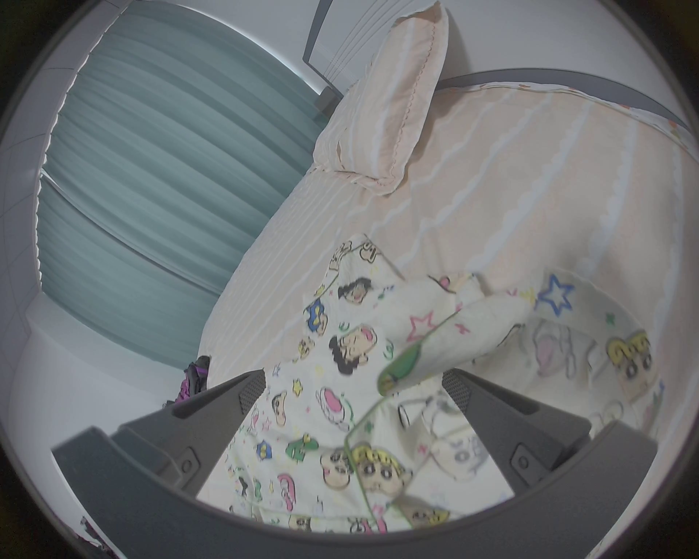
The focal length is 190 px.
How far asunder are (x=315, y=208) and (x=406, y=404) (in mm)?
509

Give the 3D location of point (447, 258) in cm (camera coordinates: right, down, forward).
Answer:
(9.7, -2.1, 17.2)

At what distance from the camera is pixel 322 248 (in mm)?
357

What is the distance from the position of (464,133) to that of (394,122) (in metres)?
0.122

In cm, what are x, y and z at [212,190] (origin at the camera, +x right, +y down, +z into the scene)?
(-95.8, -62.7, 106.8)

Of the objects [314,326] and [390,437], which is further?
[314,326]

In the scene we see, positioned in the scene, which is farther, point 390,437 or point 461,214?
point 461,214

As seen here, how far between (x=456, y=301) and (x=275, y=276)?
45.4cm

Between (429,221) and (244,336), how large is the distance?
524mm

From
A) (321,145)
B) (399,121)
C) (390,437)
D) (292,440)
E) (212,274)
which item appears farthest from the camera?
(212,274)

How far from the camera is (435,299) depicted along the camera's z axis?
0.139 metres

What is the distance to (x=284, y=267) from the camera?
463 mm

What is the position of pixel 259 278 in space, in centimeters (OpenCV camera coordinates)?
(-31.1, -0.5, 61.4)

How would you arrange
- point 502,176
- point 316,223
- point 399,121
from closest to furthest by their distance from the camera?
point 502,176
point 399,121
point 316,223

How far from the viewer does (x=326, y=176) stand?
583 mm

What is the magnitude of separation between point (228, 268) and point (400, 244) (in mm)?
1620

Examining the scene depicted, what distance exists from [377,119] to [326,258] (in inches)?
10.68

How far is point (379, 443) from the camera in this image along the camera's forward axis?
117 mm

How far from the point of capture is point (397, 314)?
0.150 meters

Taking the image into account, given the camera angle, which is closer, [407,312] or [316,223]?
[407,312]

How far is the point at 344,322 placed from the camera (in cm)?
20.2

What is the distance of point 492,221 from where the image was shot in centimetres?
15.1

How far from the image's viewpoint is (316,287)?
30.7cm
